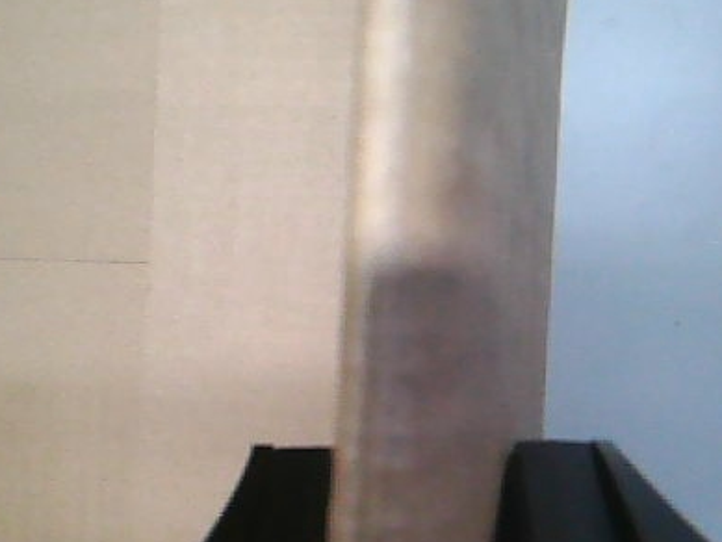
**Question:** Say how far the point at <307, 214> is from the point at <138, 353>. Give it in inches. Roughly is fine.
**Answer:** roughly 3in

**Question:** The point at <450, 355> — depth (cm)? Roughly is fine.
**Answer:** roughly 9cm

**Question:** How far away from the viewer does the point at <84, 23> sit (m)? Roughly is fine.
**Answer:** roughly 0.36m

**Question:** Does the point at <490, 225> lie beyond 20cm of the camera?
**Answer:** no

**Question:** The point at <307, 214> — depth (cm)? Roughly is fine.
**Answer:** roughly 32cm

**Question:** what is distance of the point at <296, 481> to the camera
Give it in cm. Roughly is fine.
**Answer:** roughly 11cm

